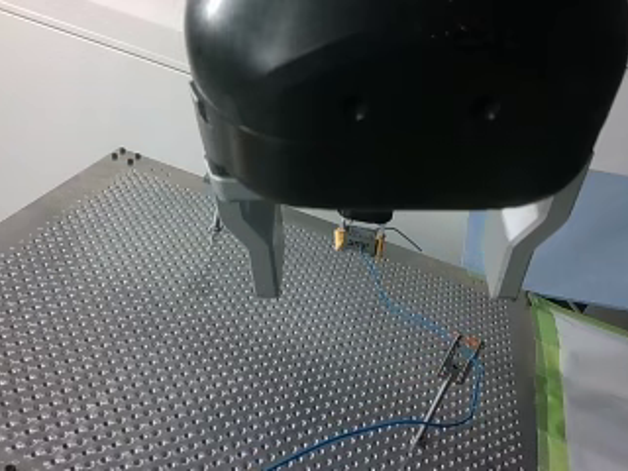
viewer distance to the surface at (124, 307) = 77.9 cm
lens-to-surface at (146, 171) distance = 110.1 cm
distance camera to the surface at (59, 318) = 73.5 cm
